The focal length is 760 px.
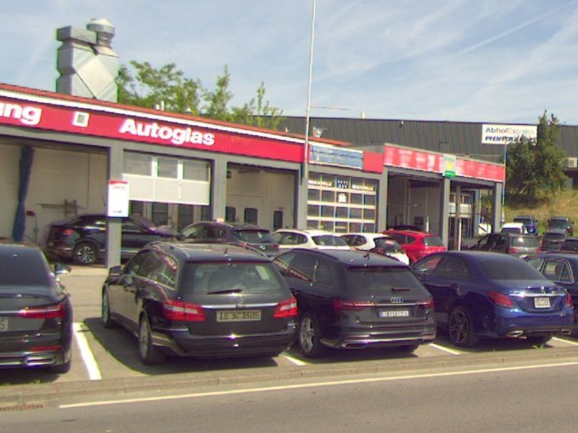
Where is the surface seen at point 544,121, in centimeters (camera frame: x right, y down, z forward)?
(2426, -878, 6960)

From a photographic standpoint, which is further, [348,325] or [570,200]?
[570,200]

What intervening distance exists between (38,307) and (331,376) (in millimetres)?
3287

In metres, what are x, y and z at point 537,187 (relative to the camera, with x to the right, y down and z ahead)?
(25.03, -2.92, 73.81)

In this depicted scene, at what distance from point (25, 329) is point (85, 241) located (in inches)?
660

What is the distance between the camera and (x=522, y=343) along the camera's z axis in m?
11.1

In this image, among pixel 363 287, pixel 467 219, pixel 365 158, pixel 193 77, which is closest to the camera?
pixel 363 287

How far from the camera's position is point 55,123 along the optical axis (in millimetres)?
22737

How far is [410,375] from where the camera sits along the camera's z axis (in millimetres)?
8965

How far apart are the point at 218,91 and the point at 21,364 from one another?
139 ft

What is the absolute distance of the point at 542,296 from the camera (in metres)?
11.2

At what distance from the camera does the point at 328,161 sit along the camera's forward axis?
29.9 m

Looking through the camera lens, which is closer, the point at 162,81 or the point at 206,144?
the point at 206,144

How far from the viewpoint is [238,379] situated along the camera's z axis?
8950 millimetres

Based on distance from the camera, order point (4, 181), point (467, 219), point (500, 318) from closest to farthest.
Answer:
point (500, 318), point (4, 181), point (467, 219)

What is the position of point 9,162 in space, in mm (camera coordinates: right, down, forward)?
(-9262, -1711, 28221)

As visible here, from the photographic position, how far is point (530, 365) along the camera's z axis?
9.48 meters

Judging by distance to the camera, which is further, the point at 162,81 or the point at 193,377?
the point at 162,81

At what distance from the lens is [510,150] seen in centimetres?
7060

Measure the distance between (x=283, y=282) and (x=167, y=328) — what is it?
1.54m

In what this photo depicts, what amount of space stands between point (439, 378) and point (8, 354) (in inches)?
185

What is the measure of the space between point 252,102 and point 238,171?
17.7 m

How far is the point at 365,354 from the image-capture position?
34.8ft
